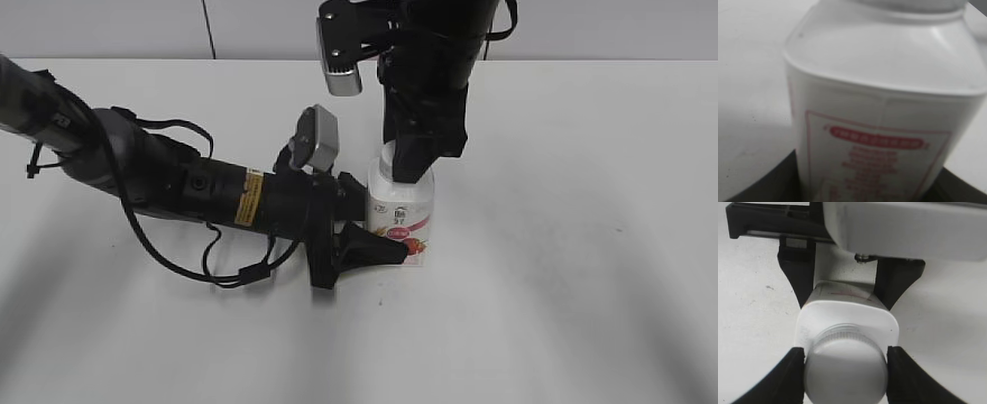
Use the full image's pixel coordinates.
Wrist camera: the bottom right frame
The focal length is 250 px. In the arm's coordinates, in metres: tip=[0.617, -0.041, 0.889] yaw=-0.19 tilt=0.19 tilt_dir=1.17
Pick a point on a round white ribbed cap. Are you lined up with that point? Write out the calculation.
Round white ribbed cap: at (845, 373)
Going straight down, the gripper lands at: (846, 366)
Gap right in the image ≈ 0.000 m
Gap up in the image ≈ 0.002 m
Image right, in the arm's axes = (cos(yaw), sin(yaw)) = (cos(-0.19), sin(-0.19)) = (0.982, -0.189)
Image up, in the arm's axes = (-sin(yaw), cos(yaw)) = (0.189, 0.982)
Move = gap right × image right + gap up × image up = 0.000 × (0.982, -0.189) + 0.002 × (0.189, 0.982) = (0.000, 0.002) m
New position = tip + move = (0.617, -0.041) + (0.000, 0.002) = (0.617, -0.039) m
Distance to move = √(0.000² + 0.002²) = 0.002 m
Lined up (within 0.02 m)? 0.002 < 0.02, so yes
